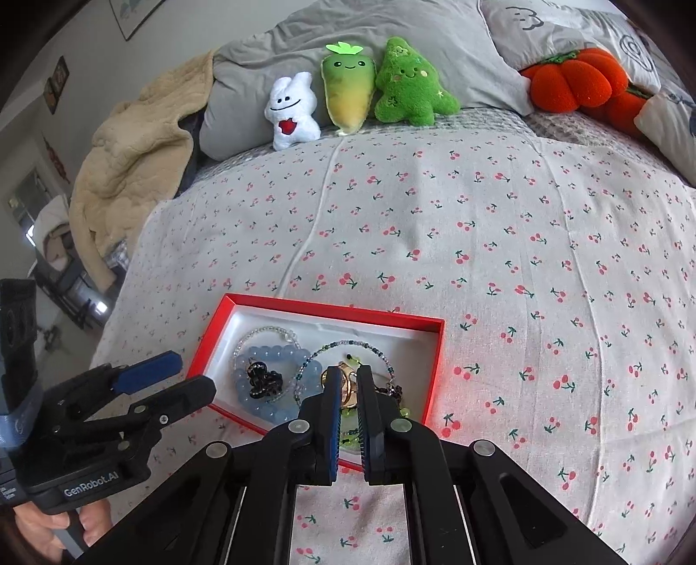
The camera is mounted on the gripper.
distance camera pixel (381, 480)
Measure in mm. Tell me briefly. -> Depth: 64 mm.
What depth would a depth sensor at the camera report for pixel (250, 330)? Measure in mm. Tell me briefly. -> Roughly 210 mm.
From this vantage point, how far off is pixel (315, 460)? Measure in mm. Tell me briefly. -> It's about 69 mm away.
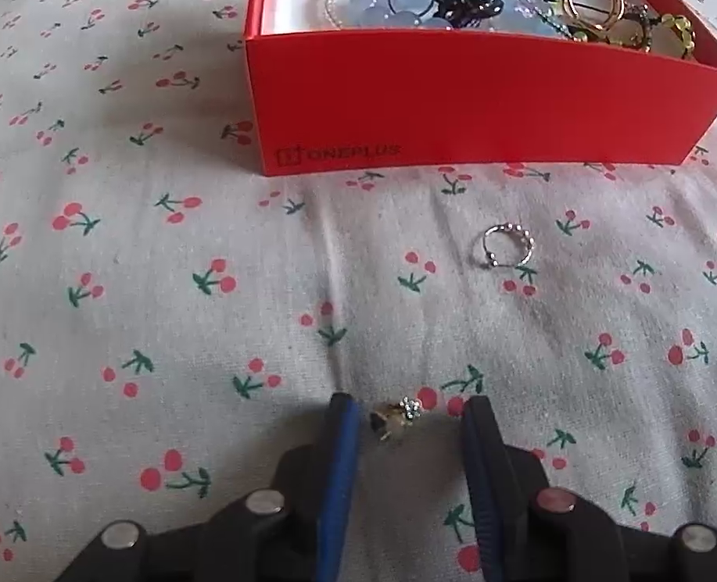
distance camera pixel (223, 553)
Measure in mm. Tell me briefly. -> Depth: 65 mm.
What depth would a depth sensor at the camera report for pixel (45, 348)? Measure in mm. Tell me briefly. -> Roughly 119 mm.
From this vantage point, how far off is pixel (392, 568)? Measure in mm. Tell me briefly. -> It's about 97 mm away.
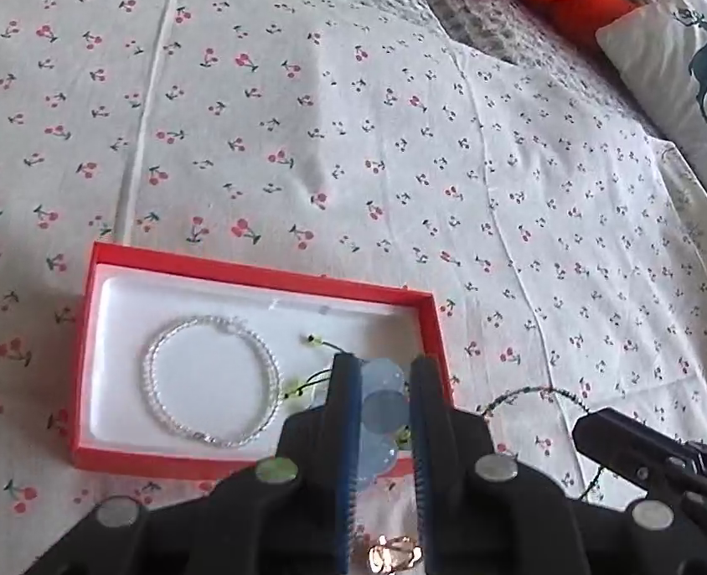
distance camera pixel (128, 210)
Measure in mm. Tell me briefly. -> Depth: 278 mm.
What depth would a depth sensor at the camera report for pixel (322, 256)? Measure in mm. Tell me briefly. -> Roughly 319 mm.
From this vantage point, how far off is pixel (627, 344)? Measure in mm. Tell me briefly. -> It's about 427 mm away.
